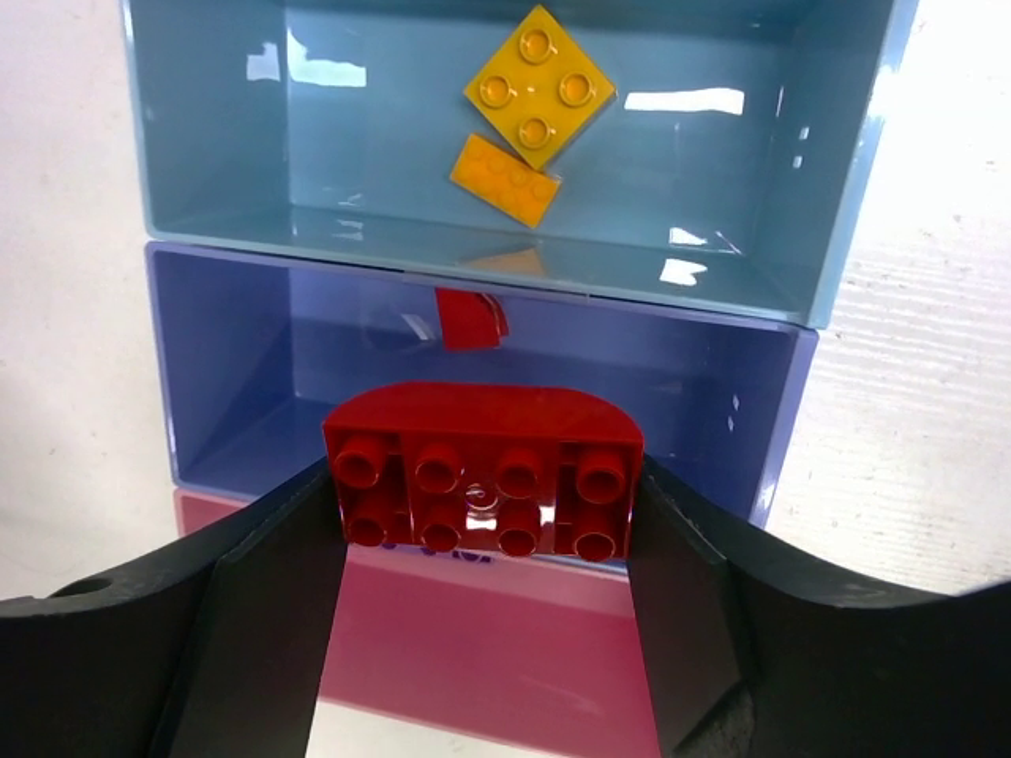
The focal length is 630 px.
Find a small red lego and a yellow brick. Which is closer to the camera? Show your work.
Small red lego: at (517, 472), depth ≈ 12.1 cm
Yellow brick: at (539, 90), depth ≈ 17.4 cm
Depths: 12.1 < 17.4
Closer to the camera: small red lego
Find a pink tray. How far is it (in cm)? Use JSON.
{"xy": [496, 648], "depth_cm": 23.2}
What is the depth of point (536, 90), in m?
0.17
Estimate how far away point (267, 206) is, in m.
0.21
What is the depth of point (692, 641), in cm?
8.9
